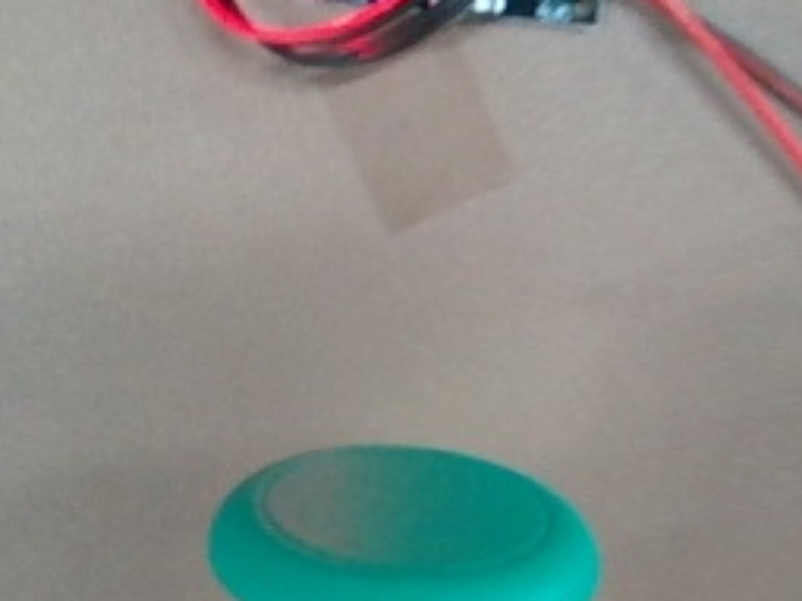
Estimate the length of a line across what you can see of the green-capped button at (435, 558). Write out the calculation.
Real span ≈ 4.3 cm
Opposite edges: (212, 534), (600, 577)
Span in the image = √((600 − 212)² + (577 − 534)²) = 390 px
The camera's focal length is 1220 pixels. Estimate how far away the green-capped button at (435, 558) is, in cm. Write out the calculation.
Depth = focal length × real span / span in the image = 1220 × 4.3 / 390 = 13.5 cm
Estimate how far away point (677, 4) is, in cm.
19.4
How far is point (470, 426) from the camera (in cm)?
21.9
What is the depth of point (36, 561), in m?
0.22
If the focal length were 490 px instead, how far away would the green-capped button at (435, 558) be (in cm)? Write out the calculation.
Depth = focal length × real span / span in the image = 490 × 4.3 / 390 = 5.4 cm
